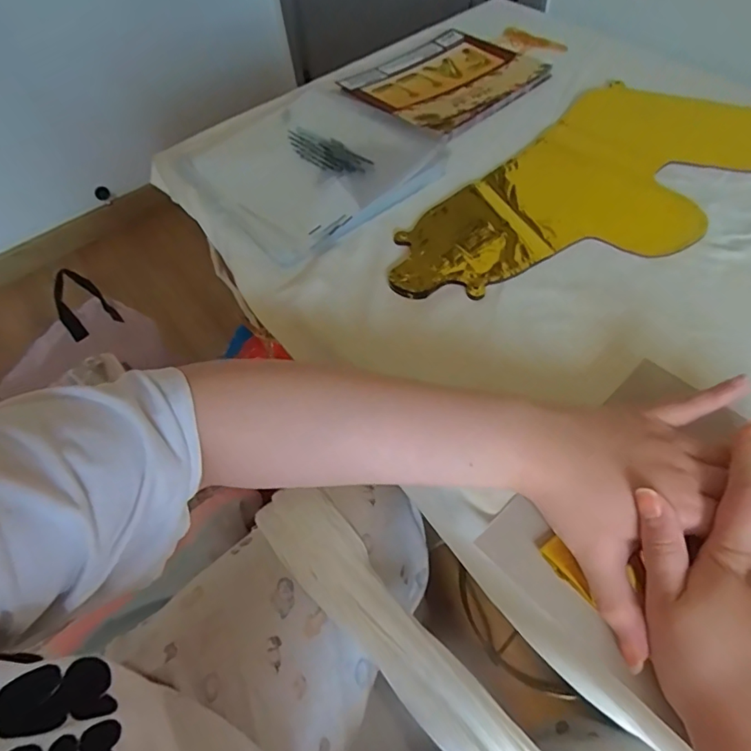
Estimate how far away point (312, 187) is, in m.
0.54
